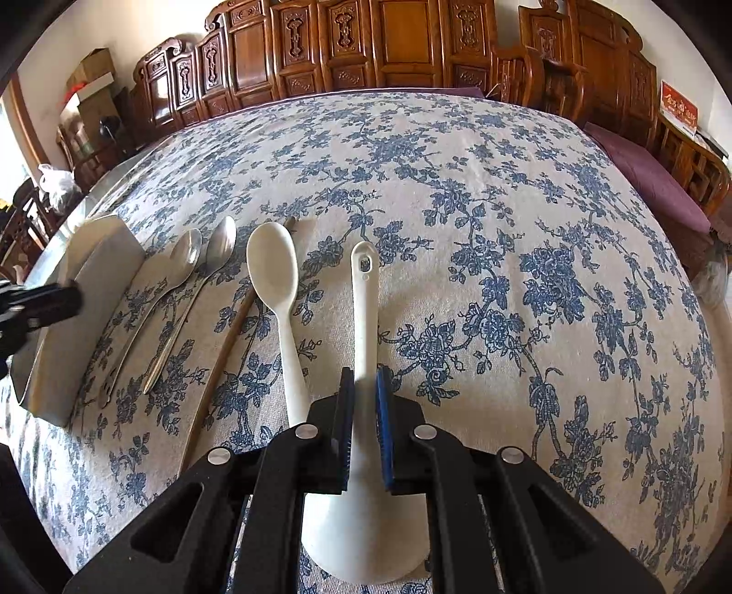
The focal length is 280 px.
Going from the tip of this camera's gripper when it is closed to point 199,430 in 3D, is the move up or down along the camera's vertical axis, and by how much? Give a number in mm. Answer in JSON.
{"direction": "down", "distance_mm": 29}

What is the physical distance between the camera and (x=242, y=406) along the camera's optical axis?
0.130 metres

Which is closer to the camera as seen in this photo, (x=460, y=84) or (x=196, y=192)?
(x=196, y=192)

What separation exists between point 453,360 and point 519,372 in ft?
0.115

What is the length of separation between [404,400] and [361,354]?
0.038m

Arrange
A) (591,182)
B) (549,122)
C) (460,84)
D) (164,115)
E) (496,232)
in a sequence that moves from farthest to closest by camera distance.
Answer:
(164,115) → (460,84) → (549,122) → (591,182) → (496,232)

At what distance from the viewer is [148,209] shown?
28.4 centimetres

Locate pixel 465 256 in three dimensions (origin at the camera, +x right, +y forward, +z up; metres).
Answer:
(0.065, 0.169, 0.033)

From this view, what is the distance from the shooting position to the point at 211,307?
16.9 centimetres

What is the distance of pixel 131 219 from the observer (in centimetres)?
28.2

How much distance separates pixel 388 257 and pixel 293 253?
5.9 cm

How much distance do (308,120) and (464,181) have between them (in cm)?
29.1

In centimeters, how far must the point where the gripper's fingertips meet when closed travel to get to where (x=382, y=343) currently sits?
2.4

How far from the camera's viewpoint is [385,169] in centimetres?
23.6

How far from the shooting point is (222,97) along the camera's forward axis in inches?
38.62

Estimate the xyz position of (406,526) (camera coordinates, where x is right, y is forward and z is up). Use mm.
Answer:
(18, 94, -94)

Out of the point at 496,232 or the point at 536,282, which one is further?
the point at 496,232

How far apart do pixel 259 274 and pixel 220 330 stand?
0.042m

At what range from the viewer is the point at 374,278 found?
14.8cm

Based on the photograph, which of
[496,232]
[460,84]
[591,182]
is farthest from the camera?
[460,84]

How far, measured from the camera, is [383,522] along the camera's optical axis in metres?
0.097

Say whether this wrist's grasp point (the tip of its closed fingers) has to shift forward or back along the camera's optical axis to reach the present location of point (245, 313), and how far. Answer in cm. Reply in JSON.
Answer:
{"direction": "forward", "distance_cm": 3.4}

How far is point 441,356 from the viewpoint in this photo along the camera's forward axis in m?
0.134

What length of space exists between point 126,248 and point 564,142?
0.554 m

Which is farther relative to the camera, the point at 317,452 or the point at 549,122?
the point at 549,122

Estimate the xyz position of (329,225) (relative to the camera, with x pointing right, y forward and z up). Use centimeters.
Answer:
(-2.5, 19.9, 6.0)

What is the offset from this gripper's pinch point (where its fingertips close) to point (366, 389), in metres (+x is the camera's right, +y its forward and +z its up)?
(0.000, -0.008, 0.001)
